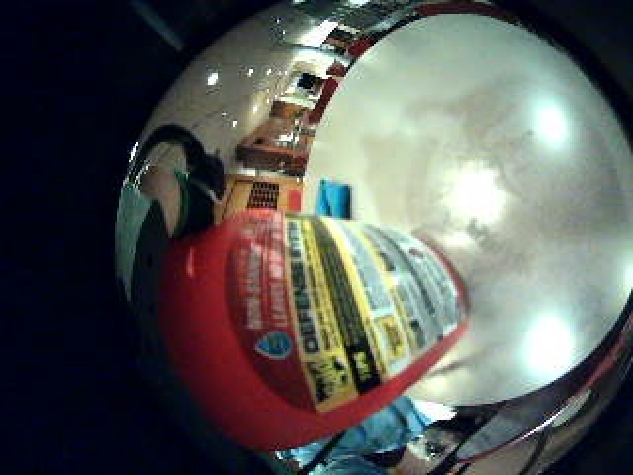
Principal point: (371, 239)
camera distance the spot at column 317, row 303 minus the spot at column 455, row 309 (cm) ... -3.7
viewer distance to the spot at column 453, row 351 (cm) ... 10.6
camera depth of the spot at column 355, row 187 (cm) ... 26.4
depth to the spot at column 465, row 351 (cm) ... 9.8
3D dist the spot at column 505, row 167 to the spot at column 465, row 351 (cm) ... 14.9
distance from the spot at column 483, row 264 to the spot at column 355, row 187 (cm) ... 22.4
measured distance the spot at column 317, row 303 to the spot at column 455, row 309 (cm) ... 8.7
